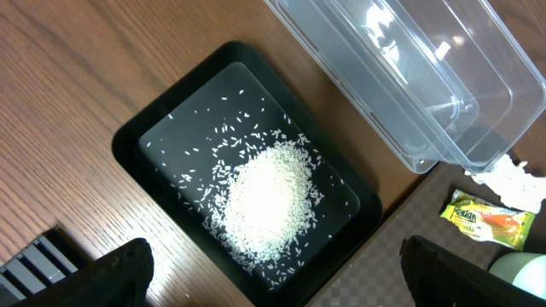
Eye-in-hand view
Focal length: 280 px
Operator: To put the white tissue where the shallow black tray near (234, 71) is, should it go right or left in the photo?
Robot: left
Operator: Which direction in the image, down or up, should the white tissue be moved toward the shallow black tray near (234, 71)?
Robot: up
